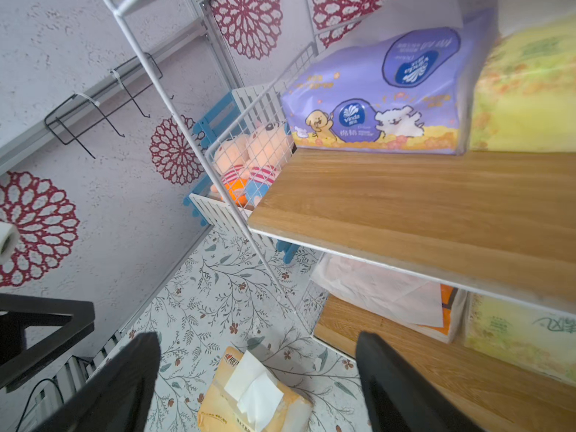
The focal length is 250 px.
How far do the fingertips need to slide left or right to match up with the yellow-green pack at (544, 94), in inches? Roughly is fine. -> Close to 6 inches right.
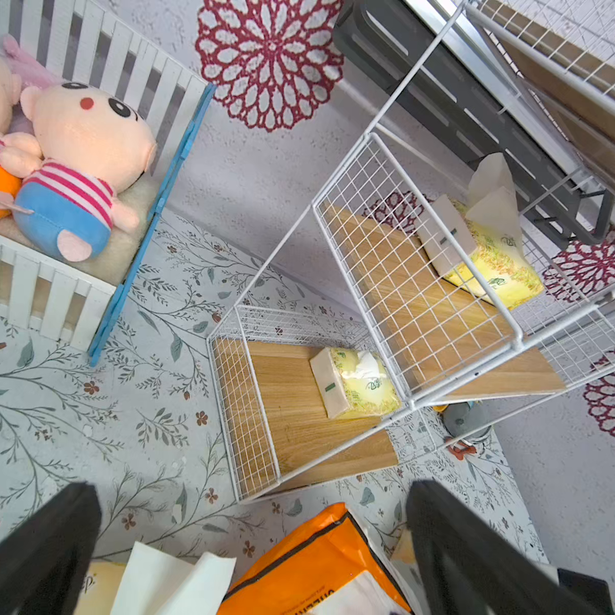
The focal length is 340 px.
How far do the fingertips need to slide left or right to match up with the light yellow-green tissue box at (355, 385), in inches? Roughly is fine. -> Close to 5 inches right.
